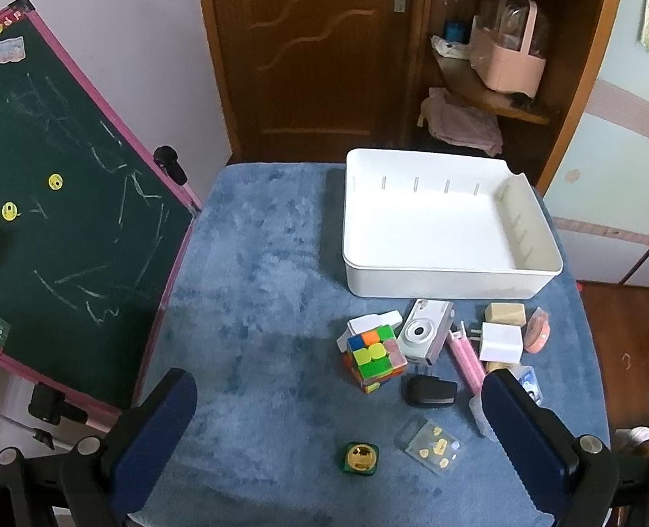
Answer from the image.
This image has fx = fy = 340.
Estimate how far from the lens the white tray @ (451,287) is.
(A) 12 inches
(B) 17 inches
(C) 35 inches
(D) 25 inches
(B) 17 inches
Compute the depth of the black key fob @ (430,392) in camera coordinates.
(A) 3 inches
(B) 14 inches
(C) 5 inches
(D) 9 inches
(B) 14 inches
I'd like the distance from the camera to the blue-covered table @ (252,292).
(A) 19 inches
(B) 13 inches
(A) 19 inches
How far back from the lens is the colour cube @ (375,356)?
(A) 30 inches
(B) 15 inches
(B) 15 inches
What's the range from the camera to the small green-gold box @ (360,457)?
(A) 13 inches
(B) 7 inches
(A) 13 inches
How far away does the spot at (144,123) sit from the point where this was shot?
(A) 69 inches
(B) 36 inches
(B) 36 inches
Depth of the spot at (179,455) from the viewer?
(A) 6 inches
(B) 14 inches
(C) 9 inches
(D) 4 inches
(B) 14 inches
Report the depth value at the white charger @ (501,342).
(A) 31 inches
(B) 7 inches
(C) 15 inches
(C) 15 inches
